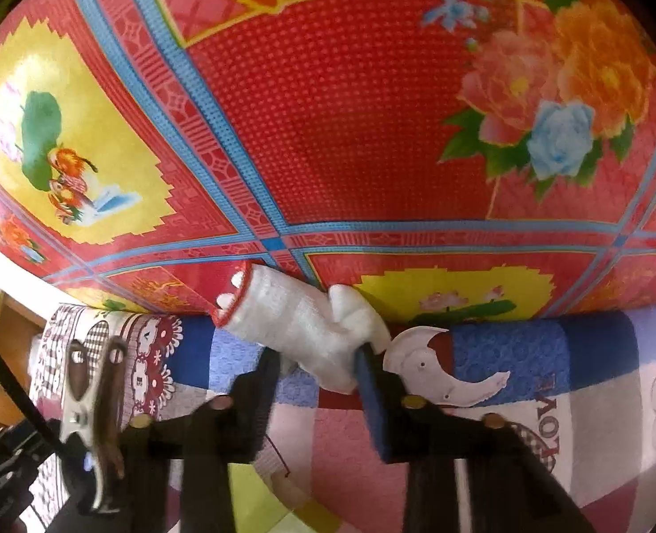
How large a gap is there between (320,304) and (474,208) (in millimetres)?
69

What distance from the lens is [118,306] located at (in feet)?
0.614

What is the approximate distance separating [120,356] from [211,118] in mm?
219

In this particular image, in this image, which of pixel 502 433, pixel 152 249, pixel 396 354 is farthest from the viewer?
pixel 396 354

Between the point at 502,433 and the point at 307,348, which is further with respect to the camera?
the point at 307,348

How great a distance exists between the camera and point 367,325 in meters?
0.112

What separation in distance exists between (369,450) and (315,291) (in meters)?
0.084

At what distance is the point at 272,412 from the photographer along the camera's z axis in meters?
0.133

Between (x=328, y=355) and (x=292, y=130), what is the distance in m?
0.087

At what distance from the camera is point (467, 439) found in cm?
5.9

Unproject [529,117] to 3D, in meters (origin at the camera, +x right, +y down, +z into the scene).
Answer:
(0.042, -0.032, 0.039)

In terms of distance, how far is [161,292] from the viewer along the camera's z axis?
14.3cm

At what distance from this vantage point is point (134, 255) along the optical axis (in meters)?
0.105

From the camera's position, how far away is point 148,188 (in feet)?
0.222

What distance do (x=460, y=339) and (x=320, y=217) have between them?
0.333 ft

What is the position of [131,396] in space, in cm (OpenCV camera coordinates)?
(-15.2, 9.9, 15.4)

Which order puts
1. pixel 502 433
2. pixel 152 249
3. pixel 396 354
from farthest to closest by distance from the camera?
pixel 396 354 > pixel 152 249 > pixel 502 433

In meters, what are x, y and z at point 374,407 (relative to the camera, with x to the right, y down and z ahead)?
(0.016, 0.046, 0.080)

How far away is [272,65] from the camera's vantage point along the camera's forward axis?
0.128ft

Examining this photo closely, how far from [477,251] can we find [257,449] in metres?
0.093

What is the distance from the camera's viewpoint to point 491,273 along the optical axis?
93mm

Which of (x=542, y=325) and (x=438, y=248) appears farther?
(x=542, y=325)

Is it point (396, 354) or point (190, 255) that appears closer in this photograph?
point (190, 255)
